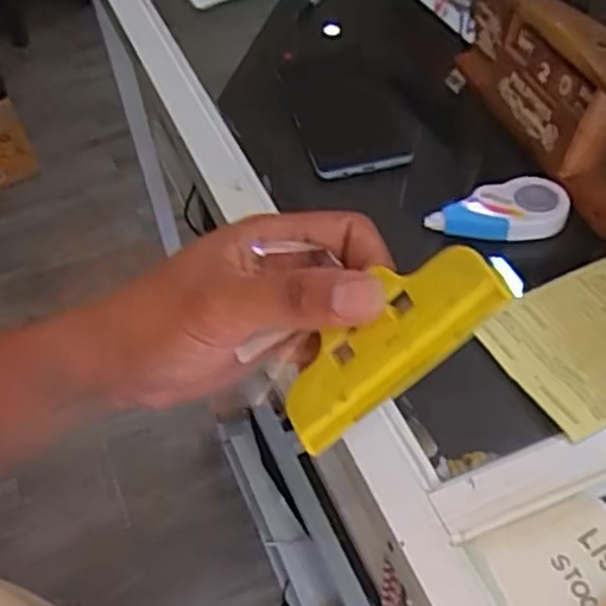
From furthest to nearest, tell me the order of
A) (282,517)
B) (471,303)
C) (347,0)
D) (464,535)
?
(282,517) > (347,0) > (464,535) > (471,303)

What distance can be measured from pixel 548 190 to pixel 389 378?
11.18 inches

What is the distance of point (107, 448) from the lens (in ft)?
5.295

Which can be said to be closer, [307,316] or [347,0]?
[307,316]

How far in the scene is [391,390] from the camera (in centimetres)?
27.5

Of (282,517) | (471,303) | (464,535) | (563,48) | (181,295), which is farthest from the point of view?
(282,517)

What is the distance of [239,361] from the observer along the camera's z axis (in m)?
0.296

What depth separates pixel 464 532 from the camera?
13.93 inches

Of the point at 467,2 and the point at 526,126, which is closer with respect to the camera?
the point at 526,126

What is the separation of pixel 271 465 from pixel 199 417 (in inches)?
21.26

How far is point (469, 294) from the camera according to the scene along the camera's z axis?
0.851 ft

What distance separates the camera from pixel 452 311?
0.262 meters

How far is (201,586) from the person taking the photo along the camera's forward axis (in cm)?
141.0

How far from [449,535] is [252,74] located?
540 millimetres

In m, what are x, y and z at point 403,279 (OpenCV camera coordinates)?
(0.038, -0.008, 0.278)

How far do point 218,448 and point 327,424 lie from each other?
1333mm

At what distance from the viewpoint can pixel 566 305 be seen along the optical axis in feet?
1.479

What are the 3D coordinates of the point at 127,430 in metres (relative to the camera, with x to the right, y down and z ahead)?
(-0.391, 0.288, 1.620)

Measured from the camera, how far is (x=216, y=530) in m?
1.485

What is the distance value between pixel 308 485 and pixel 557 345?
0.631 metres

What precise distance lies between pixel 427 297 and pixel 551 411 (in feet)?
0.564

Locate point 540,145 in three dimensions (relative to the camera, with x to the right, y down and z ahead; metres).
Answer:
(0.166, -0.108, 0.532)
